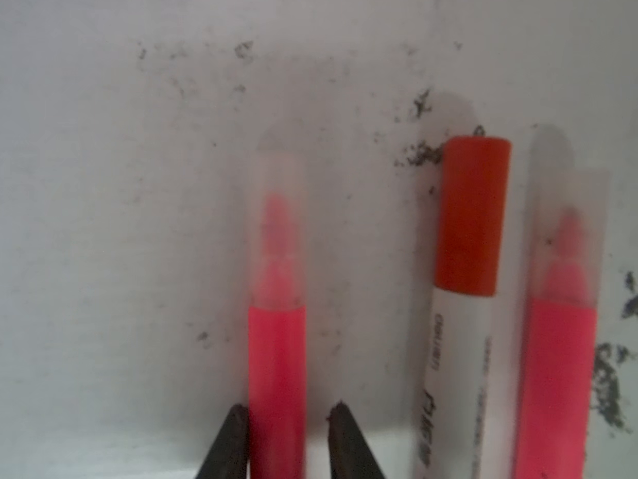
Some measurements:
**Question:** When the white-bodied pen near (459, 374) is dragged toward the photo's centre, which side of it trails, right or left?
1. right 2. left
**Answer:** 1

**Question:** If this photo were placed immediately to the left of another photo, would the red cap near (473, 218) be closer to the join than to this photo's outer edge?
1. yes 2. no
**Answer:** 1

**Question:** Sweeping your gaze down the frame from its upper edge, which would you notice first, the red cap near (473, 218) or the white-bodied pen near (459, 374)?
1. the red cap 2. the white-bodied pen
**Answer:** 1

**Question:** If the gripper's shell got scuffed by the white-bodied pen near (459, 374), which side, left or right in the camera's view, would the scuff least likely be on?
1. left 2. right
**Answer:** 1

